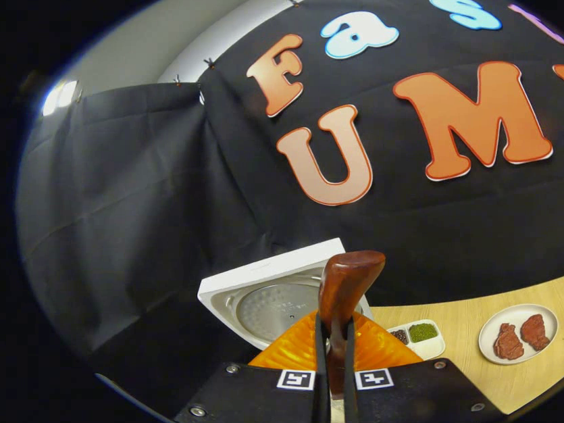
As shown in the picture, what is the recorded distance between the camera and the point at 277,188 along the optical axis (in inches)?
31.08

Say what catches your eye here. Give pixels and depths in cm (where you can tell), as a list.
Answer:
- spoon handle (343, 292): 10.4 cm
- wooden table (540, 371)

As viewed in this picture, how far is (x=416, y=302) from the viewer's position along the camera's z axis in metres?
0.574

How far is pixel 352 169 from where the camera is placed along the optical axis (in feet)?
1.842

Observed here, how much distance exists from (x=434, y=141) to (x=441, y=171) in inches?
3.46

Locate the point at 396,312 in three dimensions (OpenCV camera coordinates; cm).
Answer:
(32.4, 34.8, 50.5)

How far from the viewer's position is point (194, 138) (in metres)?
0.783

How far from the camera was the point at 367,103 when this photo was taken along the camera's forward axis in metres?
0.463

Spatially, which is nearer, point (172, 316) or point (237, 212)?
point (172, 316)

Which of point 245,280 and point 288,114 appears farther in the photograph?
point 288,114

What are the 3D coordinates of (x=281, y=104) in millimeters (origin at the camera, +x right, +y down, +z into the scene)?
(-21, -393, 623)

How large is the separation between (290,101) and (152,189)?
55.4 cm

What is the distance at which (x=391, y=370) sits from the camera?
0.196ft

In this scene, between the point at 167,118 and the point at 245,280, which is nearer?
the point at 245,280

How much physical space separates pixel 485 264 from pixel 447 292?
17.1cm

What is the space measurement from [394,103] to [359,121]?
4.35 inches

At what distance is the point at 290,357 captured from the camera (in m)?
0.092

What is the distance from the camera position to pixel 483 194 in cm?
35.6
